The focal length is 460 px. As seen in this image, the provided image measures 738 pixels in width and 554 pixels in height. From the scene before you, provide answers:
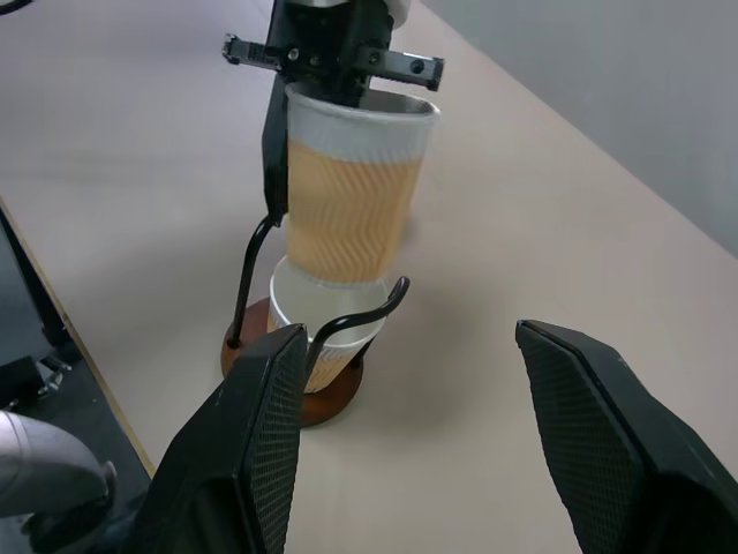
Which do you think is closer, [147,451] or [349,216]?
[349,216]

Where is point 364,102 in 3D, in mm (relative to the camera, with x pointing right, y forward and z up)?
(1, 231, 90)

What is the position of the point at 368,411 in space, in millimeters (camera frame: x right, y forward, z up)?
(4, 337, -99)

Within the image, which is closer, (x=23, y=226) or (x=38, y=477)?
(x=23, y=226)

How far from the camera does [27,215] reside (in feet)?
1.143

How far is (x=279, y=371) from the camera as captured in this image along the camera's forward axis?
78 mm

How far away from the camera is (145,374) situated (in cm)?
30.6

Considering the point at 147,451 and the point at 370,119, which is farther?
the point at 147,451

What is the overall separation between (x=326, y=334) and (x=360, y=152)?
0.102 m

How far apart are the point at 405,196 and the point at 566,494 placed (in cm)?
16.9

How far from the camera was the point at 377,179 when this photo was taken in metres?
0.209

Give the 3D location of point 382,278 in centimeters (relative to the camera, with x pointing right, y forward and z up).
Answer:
(1.1, 26.2, -0.1)

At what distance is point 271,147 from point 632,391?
0.202 m

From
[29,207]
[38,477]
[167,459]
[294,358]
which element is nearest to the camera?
[167,459]

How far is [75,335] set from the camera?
0.309 m

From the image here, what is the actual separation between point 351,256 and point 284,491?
0.169 meters

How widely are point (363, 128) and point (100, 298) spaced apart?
0.810 feet

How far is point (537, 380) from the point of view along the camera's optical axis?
3.71 inches

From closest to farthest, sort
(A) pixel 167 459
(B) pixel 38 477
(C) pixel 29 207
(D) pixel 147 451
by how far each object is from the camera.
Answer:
(A) pixel 167 459
(D) pixel 147 451
(C) pixel 29 207
(B) pixel 38 477

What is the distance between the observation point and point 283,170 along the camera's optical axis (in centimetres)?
23.2

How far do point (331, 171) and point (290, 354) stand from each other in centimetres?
13.6

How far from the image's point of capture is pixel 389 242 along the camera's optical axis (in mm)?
243

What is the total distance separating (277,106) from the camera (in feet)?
0.732
